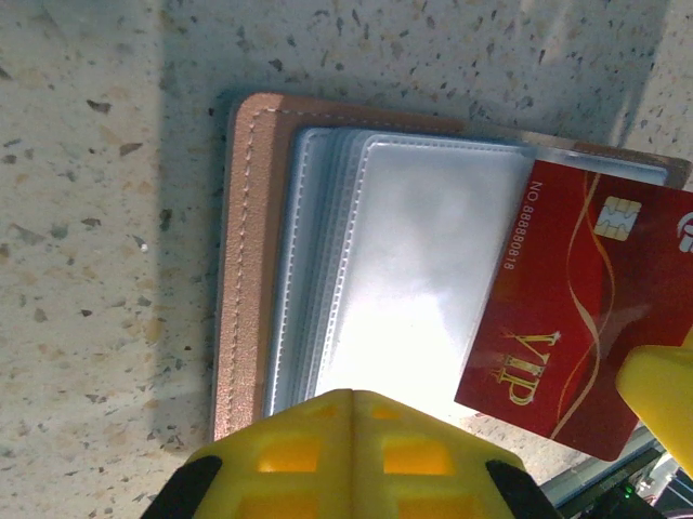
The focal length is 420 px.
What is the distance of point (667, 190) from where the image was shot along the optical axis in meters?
0.100

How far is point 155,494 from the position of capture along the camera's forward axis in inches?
4.24

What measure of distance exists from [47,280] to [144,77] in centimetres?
3.9

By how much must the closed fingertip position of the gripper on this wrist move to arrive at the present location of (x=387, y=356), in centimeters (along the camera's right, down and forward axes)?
(0.9, -0.9, 1.6)

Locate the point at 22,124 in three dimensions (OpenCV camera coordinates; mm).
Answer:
(-49, -20, 63)

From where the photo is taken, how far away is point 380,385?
114 mm

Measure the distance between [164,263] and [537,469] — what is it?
11.02 inches

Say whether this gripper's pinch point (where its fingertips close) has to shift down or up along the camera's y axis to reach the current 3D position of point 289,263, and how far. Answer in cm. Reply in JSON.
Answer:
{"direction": "up", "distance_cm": 3.3}

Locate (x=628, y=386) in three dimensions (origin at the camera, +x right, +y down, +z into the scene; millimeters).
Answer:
(76, 35, 113)

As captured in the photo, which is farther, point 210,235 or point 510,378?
point 510,378

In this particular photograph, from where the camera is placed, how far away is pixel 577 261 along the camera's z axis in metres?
0.111

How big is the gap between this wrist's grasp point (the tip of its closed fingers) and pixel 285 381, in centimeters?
1.8

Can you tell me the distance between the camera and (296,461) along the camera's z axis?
7.2 centimetres

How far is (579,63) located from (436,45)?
0.056 m

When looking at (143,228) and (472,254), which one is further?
(472,254)

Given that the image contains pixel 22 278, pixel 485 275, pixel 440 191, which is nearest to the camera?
pixel 22 278

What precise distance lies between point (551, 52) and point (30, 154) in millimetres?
123

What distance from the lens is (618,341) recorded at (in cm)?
11.4

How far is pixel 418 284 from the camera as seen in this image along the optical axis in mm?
104

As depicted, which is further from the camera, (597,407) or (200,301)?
(597,407)

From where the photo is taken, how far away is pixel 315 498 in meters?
0.055

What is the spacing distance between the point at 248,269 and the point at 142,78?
0.039 metres

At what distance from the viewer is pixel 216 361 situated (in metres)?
0.093

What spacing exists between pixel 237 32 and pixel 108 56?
2.1 centimetres

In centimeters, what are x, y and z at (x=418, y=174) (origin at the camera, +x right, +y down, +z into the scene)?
(1.5, -1.8, 8.8)

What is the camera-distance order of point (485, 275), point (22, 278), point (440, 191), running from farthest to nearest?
point (485, 275)
point (440, 191)
point (22, 278)

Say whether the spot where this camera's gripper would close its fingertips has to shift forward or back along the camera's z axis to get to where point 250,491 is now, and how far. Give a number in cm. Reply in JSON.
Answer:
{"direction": "back", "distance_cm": 3.6}
